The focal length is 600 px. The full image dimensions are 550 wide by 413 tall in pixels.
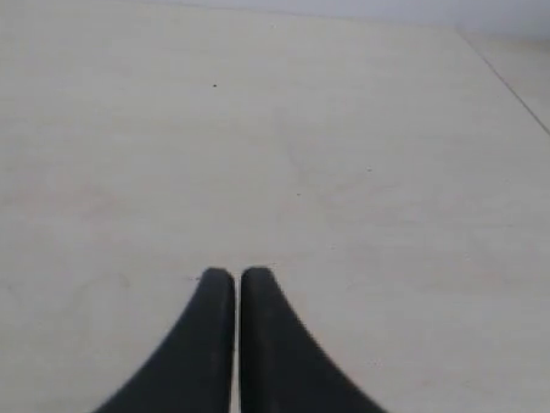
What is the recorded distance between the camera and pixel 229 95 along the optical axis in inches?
19.07

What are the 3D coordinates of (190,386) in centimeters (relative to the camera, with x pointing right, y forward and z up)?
(-1.1, 7.7, -2.2)

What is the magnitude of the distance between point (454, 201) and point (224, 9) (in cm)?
32.3

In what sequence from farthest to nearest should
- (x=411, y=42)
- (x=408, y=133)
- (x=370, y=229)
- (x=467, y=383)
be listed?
(x=411, y=42) > (x=408, y=133) > (x=370, y=229) > (x=467, y=383)

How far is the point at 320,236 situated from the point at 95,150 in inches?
6.43

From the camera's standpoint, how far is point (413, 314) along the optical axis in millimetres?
344

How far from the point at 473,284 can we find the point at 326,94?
213mm

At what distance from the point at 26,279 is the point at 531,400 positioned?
263 millimetres

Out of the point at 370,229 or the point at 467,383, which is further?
the point at 370,229

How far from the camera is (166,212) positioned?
37.0cm

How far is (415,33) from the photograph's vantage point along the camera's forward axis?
0.638 m

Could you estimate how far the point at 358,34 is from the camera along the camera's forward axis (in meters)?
0.613

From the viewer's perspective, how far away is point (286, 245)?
1.205ft

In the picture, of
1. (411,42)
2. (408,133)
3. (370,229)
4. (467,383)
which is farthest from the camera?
(411,42)

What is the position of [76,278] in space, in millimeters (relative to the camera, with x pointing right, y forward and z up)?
(-106, 322, -38)

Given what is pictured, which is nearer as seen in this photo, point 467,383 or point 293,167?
point 467,383

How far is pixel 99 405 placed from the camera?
0.899 feet

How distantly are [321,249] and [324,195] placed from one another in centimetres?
5.1

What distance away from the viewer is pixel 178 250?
349 millimetres

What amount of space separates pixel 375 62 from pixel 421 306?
295 millimetres

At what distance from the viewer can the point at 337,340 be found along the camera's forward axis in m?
0.322

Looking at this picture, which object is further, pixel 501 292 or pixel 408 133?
pixel 408 133

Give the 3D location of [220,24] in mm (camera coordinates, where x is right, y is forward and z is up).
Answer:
(-54, 581, 180)
